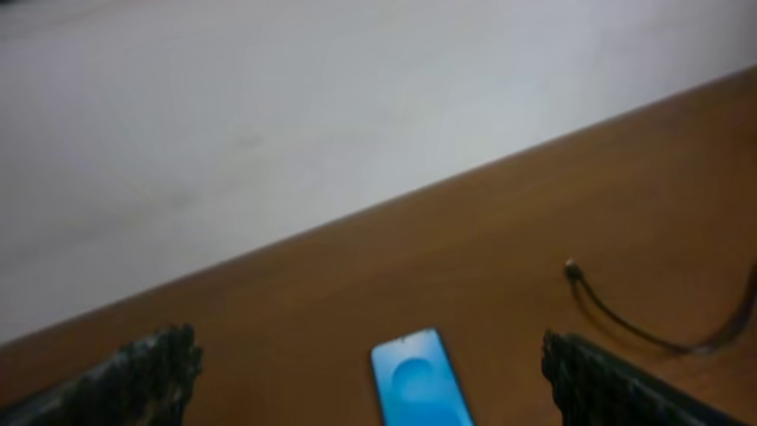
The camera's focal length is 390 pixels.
Prompt: Distance from the jaw tips to the phone at pixel (x=419, y=391) along the approach axis?
Response: 18.4 centimeters

Prompt: Is the phone at pixel (x=419, y=391) leftward or rightward of the gripper?
Response: Right

Prompt: Say whether I should move up or down, in my camera's view, to point at the phone at pixel (x=419, y=391).
Response: Down

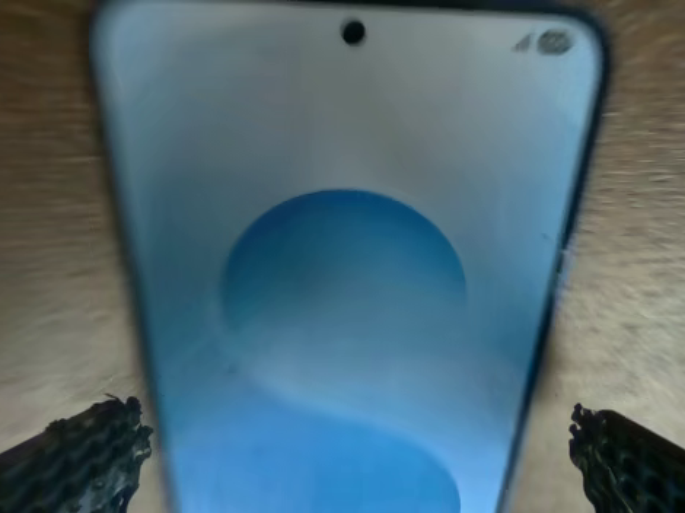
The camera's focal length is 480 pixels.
Prompt: Distance from the jaw tips to the phone at pixel (x=350, y=140) along the approach axis?
Response: 1.2 centimeters

Prompt: Say whether I should move up or down, in my camera's view, to point at the phone at pixel (x=350, y=140).
Response: Up

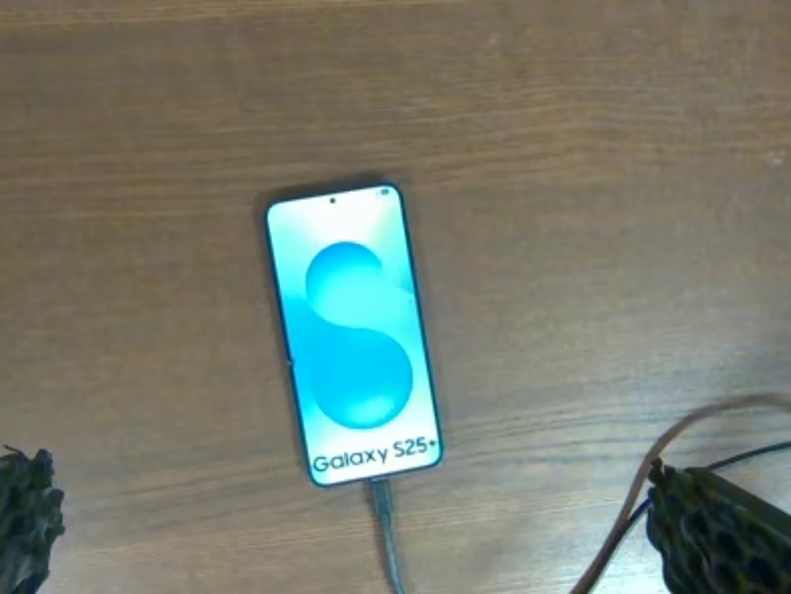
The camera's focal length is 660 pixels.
Prompt: Distance from the jaw tips to the phone at pixel (x=337, y=232) along the approach axis?
Response: 25.3 centimeters

